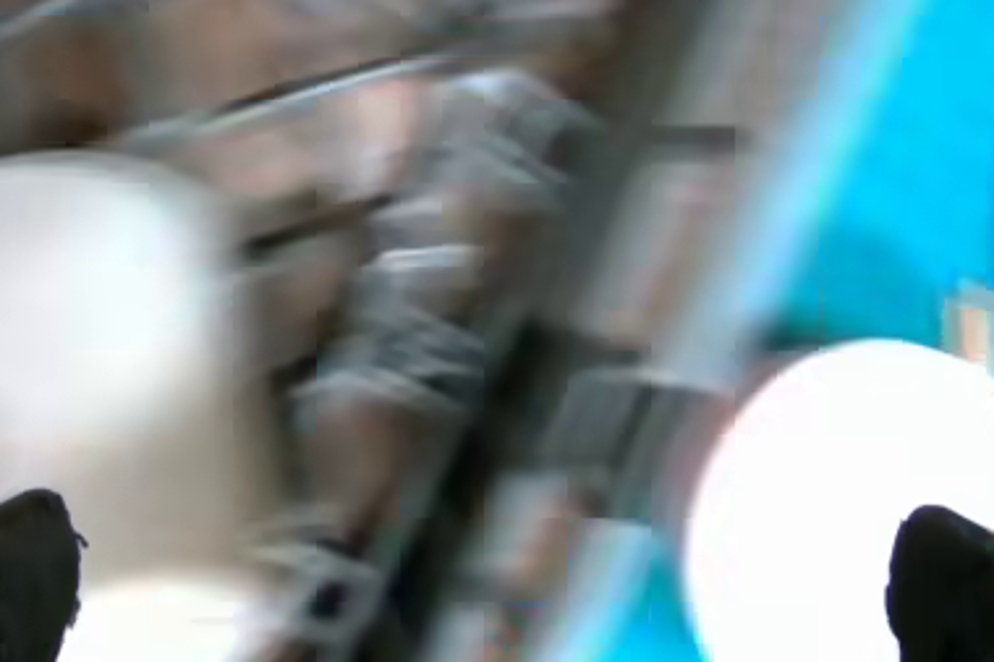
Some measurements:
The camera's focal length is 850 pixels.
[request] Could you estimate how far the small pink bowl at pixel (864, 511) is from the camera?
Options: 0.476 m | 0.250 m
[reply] 0.250 m
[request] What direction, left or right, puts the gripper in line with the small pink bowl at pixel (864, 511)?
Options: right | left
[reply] right
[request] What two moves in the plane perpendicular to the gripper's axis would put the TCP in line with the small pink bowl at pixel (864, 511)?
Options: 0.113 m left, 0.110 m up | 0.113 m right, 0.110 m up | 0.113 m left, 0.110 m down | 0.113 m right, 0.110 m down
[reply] 0.113 m right, 0.110 m down
